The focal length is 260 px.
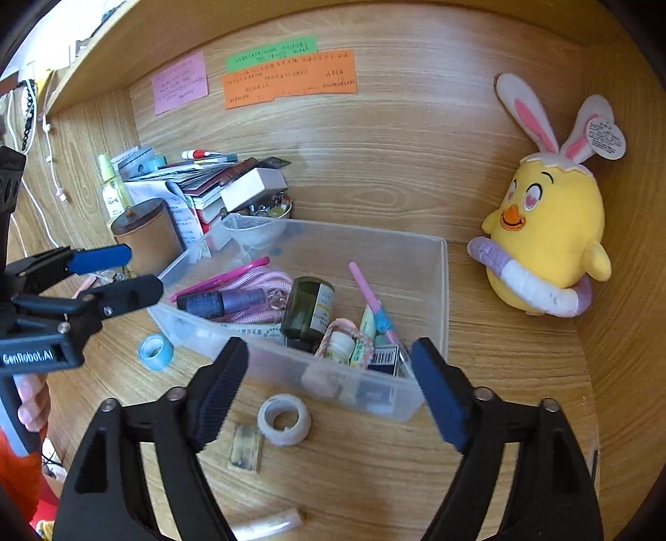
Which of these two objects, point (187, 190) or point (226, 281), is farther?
point (187, 190)

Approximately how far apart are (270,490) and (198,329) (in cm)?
13.9

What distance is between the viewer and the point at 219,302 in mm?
218

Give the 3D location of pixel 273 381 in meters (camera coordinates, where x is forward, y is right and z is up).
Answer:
(0.205, -0.047, -0.091)

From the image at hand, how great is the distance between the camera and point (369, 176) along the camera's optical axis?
34.0 cm

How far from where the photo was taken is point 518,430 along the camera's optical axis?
0.174 feet

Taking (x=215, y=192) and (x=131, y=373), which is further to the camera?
(x=215, y=192)

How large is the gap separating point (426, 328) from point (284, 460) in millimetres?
181

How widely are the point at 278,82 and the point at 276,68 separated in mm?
24

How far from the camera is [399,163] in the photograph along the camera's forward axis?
31.5cm

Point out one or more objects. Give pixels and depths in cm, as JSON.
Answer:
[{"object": "tabletop", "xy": [500, 375], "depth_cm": 18.9}]

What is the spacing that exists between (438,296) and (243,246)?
10.19 inches

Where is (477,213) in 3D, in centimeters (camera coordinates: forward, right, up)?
(31.9, 21.4, 9.1)

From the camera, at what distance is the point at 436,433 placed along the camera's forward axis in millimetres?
163

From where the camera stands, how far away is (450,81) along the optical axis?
220 millimetres

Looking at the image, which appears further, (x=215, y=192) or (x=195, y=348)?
(x=215, y=192)

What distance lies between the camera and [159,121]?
35.6 centimetres

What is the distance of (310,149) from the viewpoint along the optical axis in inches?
13.36
